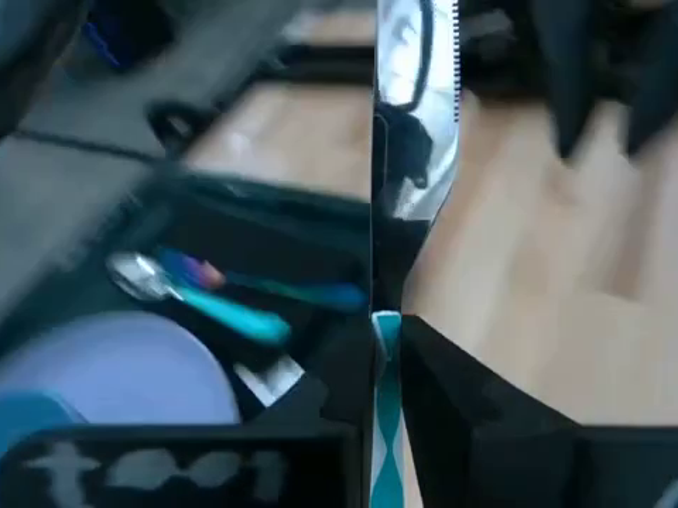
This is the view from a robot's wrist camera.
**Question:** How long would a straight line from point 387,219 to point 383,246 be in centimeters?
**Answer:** 0.6 cm

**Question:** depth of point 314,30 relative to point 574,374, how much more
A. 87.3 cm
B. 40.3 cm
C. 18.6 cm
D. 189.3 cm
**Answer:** B

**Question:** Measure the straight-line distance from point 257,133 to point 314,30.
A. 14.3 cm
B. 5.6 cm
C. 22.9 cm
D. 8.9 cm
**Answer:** C

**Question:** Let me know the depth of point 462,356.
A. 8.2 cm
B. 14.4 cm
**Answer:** A

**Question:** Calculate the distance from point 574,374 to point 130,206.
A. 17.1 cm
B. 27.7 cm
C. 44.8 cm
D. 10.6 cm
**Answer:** C

